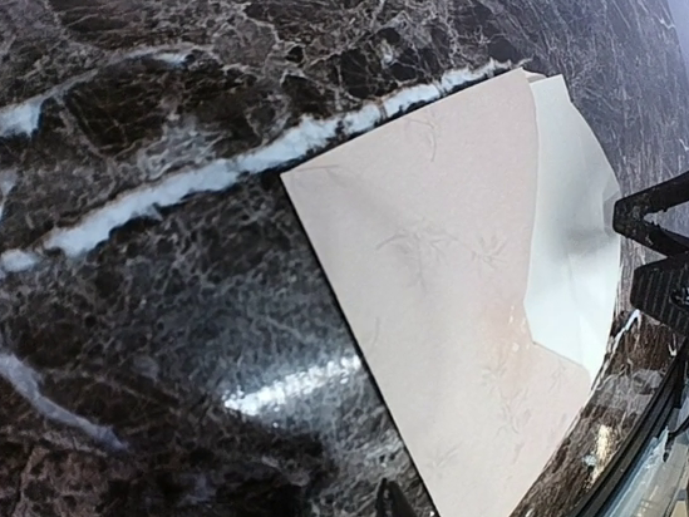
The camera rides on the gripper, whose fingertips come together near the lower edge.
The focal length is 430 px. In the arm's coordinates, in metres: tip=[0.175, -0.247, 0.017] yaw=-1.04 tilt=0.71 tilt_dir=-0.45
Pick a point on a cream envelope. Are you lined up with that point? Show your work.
Cream envelope: at (416, 211)
Where the gripper would land if lowered vertically: (323, 488)
Gap right in the image ≈ 0.030 m
Gap up in the image ≈ 0.068 m
Image right, in the arm's axes = (cos(yaw), sin(yaw)) = (cos(-1.04), sin(-1.04)) = (0.506, -0.862)
Image up, in the arm's axes = (-sin(yaw), cos(yaw)) = (0.862, 0.506)
Move = gap right · image right + gap up · image up = 0.030 · (0.506, -0.862) + 0.068 · (0.862, 0.506) = (0.074, 0.009) m
New position = tip + move = (0.175, -0.247) + (0.074, 0.009) = (0.249, -0.238) m
Distance to move = √(0.074² + 0.009²) = 0.075 m
Lined up (within 0.02 m)? 0.075 ≥ 0.02, so no
